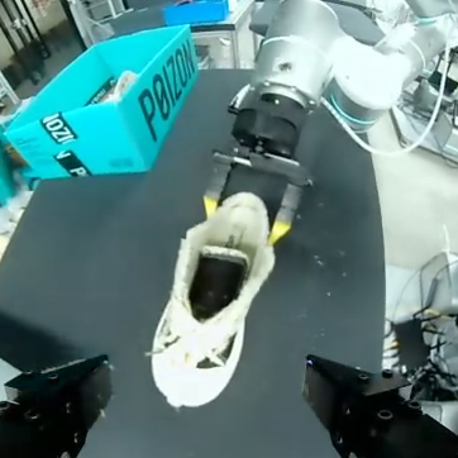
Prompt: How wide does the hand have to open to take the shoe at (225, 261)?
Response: 7.3 cm

